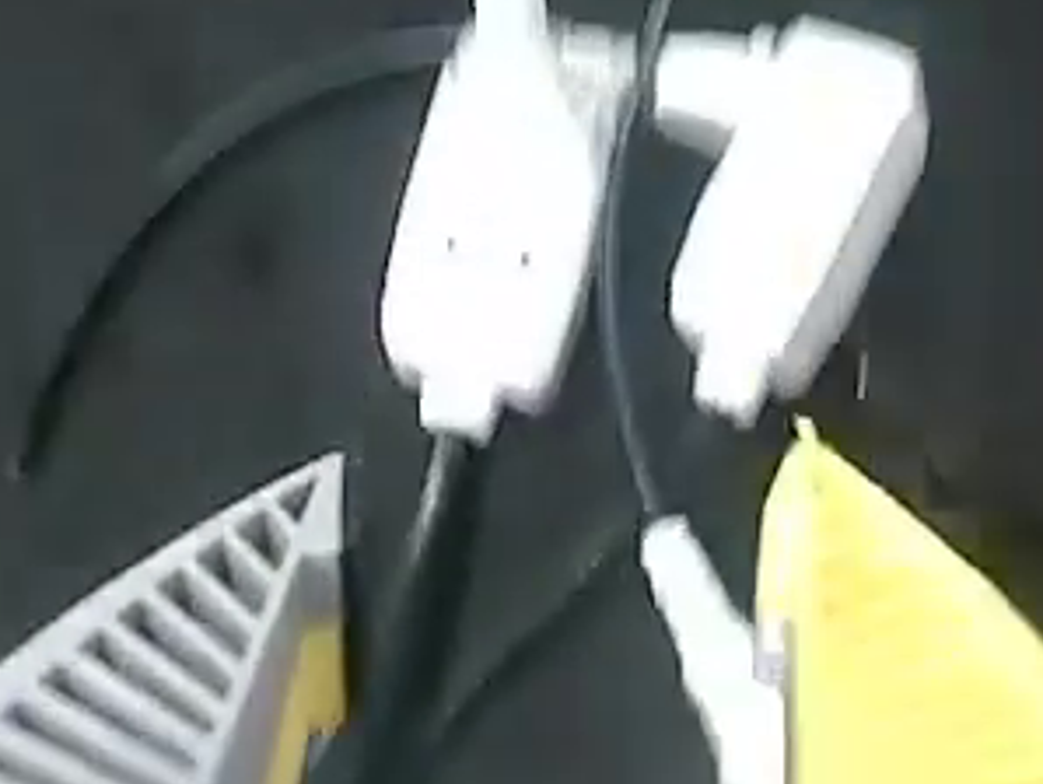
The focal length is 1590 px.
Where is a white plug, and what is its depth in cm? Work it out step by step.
Pixel: (813, 110)
Edge pixels: (784, 34), (813, 376)
Span in pixels = √((813 - 784)² + (376 - 34)²) = 343 px
True span ≈ 5.0 cm
Distance = focal length × true span / span in pixels = 1590 × 5.0 / 343 = 23.2 cm
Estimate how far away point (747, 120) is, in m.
0.235
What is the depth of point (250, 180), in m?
0.274
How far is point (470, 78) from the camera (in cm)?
24.0
